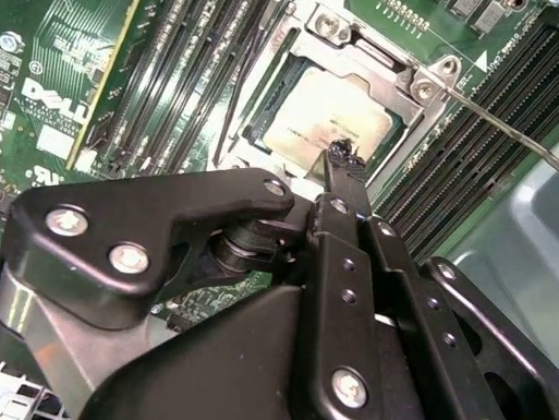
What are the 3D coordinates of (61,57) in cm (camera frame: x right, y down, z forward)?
(-8.5, -6.0, 17.1)

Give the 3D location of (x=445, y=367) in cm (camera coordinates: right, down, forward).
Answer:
(2.9, 2.8, 7.5)

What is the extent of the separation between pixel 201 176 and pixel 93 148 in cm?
9.1

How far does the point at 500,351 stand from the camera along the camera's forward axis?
99 millimetres

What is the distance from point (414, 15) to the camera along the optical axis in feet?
0.51

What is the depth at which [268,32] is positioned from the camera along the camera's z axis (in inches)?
6.35

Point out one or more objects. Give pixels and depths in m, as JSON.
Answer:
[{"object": "silver cpu cover", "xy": [377, 56], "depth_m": 0.162}]

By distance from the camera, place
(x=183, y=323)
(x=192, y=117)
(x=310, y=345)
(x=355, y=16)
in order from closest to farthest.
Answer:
(x=310, y=345) → (x=355, y=16) → (x=192, y=117) → (x=183, y=323)

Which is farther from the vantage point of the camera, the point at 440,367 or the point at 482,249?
the point at 482,249

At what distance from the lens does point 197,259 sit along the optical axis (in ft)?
0.35

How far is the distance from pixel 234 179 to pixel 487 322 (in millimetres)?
72

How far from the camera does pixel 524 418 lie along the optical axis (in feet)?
0.29

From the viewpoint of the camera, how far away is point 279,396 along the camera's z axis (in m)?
0.07

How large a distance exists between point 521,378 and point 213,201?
0.08 meters

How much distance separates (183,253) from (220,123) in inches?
3.69

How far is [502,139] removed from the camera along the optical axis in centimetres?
17.7

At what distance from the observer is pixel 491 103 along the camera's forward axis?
0.17 meters

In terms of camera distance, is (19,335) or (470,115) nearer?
(19,335)
